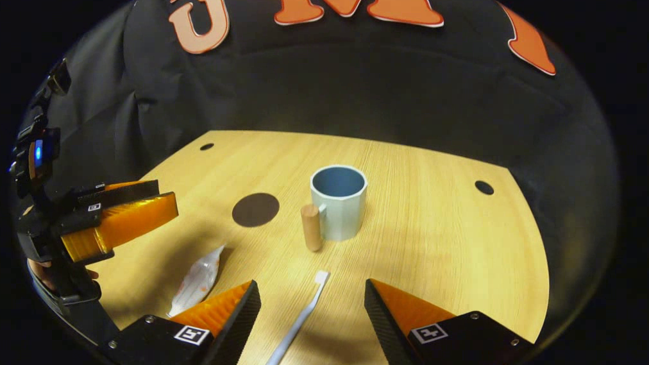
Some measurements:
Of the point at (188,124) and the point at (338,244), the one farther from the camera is the point at (188,124).
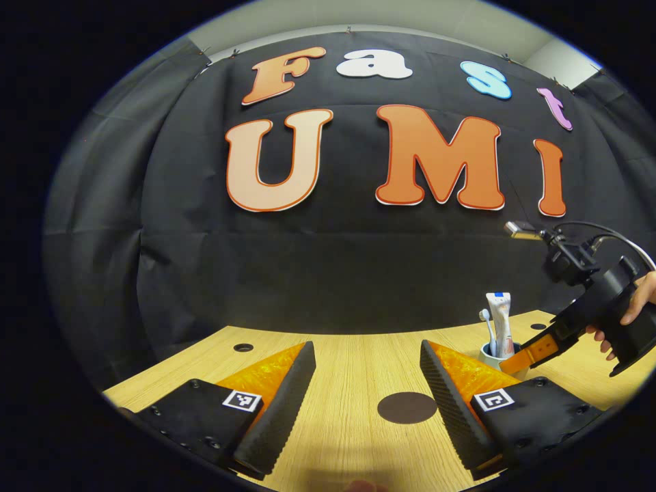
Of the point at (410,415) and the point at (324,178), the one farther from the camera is the point at (324,178).
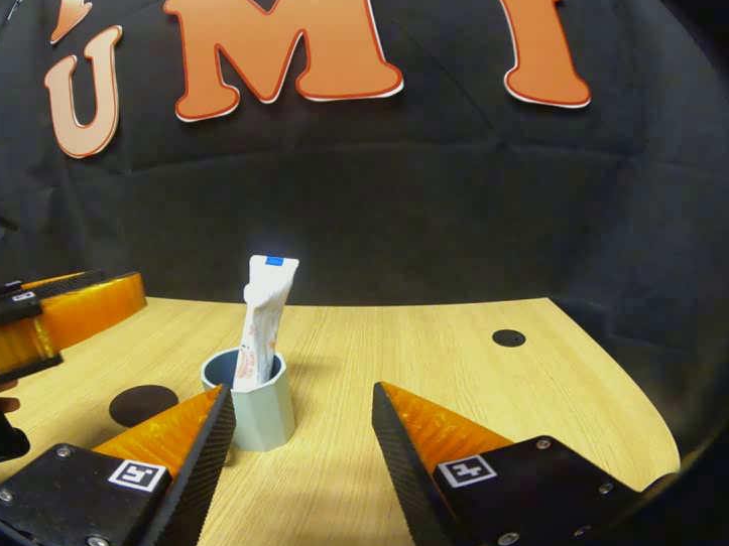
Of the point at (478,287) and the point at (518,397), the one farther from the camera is the point at (478,287).
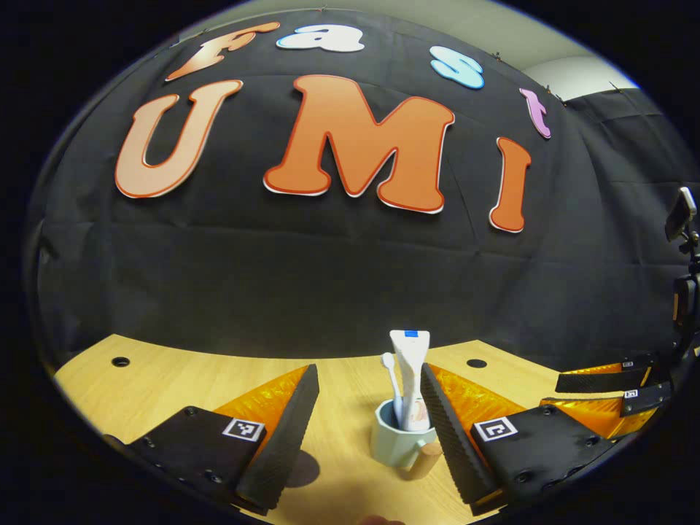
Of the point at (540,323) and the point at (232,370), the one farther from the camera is the point at (540,323).
